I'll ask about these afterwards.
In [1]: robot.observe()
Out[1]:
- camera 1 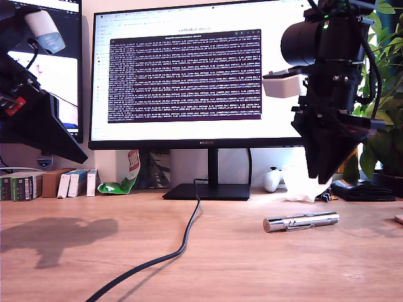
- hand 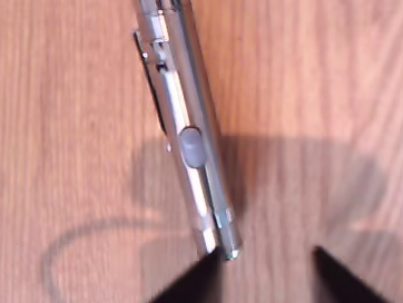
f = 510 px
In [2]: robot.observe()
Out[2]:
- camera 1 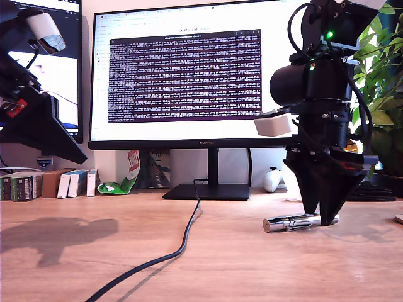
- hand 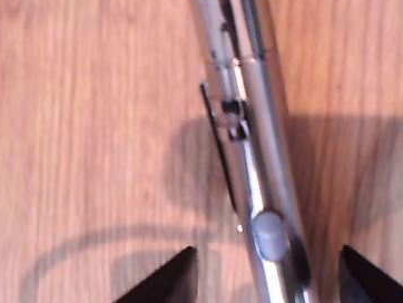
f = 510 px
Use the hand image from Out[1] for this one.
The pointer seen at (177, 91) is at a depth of 16 cm.
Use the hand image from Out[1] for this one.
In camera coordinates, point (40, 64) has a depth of 17 cm.
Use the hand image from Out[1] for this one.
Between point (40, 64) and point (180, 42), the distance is 5 cm.
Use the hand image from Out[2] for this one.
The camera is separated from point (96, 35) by 13 cm.
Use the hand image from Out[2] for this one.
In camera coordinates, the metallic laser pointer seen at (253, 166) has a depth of 12 cm.
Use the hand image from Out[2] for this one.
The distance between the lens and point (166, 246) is 14 cm.
